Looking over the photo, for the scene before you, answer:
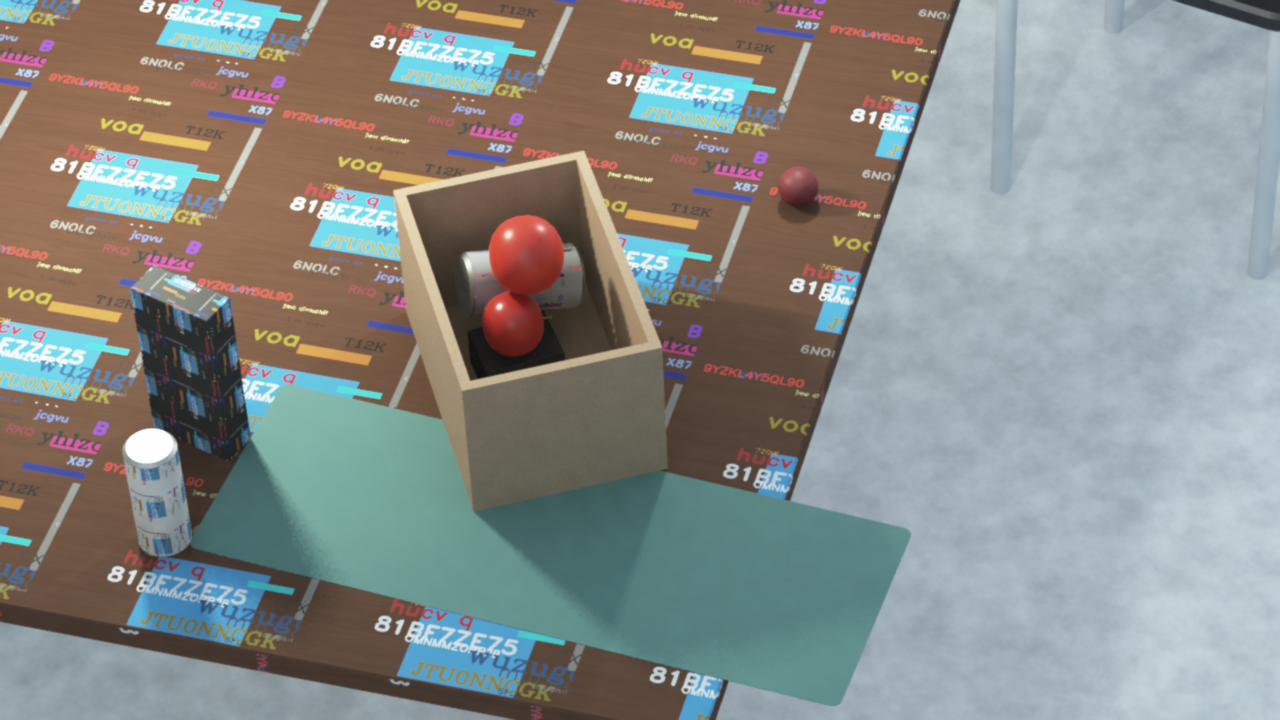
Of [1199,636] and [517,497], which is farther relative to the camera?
[1199,636]

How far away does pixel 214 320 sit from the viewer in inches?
155.06

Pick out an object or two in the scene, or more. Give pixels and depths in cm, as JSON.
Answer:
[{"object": "ball", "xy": [798, 186], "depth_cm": 427.4}, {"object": "box", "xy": [191, 362], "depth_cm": 398.7}]

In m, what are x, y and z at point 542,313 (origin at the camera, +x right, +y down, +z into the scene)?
(-0.100, -0.048, 4.129)

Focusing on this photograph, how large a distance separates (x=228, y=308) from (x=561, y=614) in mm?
444

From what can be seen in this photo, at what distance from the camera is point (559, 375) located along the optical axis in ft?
12.81

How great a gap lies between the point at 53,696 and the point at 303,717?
0.31 metres

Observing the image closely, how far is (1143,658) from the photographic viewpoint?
4.95 metres

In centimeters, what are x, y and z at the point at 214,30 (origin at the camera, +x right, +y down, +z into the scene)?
(-47.9, -37.1, 454.8)

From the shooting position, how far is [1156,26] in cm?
579.2

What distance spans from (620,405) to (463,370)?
0.16m

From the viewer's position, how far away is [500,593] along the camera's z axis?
392.5 centimetres

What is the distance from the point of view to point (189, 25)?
4.56 meters

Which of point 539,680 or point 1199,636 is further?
point 1199,636

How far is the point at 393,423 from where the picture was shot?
409.6 cm

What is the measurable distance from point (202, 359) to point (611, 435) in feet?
1.34

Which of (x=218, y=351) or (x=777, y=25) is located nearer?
(x=218, y=351)

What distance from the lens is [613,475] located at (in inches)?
158.36
